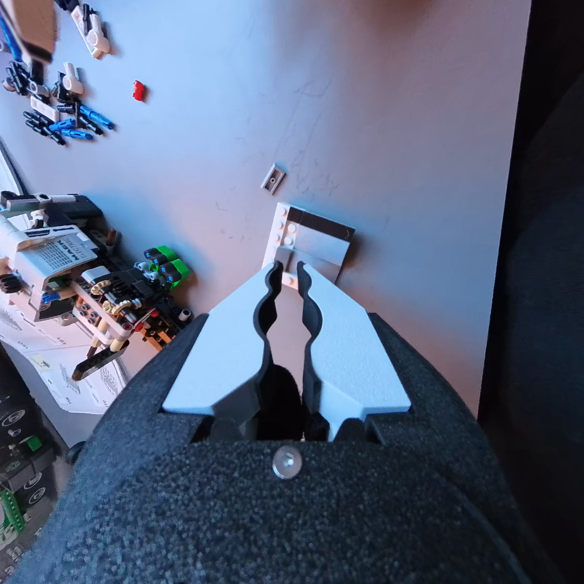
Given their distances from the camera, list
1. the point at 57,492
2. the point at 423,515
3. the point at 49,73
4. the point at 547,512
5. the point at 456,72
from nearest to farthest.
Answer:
the point at 423,515 → the point at 456,72 → the point at 547,512 → the point at 49,73 → the point at 57,492

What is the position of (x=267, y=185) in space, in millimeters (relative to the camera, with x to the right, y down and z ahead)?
(-16, -68, 156)

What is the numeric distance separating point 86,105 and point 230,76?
11.8cm

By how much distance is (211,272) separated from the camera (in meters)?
0.19

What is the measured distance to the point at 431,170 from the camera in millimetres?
127

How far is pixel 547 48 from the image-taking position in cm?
10.0

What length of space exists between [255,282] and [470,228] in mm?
117

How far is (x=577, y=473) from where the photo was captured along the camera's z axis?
117 millimetres

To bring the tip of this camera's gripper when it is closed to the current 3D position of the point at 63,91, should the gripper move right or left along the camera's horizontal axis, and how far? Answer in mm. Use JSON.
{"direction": "left", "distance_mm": 160}

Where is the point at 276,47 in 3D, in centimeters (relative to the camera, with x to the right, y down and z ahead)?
(-0.8, -12.9, 12.9)

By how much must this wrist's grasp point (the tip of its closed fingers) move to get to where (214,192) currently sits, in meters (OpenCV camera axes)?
(-0.054, -0.055, 0.017)

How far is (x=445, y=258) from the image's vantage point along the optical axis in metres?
0.14

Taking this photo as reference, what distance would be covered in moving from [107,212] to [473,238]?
0.870ft

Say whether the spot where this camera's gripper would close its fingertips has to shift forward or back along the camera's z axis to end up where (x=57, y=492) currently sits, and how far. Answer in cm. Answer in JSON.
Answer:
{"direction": "forward", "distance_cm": 23.6}

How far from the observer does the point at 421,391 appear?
0.07 metres

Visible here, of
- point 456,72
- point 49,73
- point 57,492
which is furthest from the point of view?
point 57,492

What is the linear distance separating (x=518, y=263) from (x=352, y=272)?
85 millimetres

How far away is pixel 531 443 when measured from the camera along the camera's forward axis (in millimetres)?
139

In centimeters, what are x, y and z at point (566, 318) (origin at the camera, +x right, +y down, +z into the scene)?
(12.5, 1.2, 11.2)

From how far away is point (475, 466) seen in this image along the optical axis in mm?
53

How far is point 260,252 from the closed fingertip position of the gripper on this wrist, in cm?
3.4

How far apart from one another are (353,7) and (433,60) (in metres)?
0.04

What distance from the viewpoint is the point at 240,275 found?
0.19 meters

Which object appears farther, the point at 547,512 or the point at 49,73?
the point at 49,73

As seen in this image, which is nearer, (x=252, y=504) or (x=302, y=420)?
(x=252, y=504)

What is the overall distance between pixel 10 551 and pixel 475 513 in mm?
603
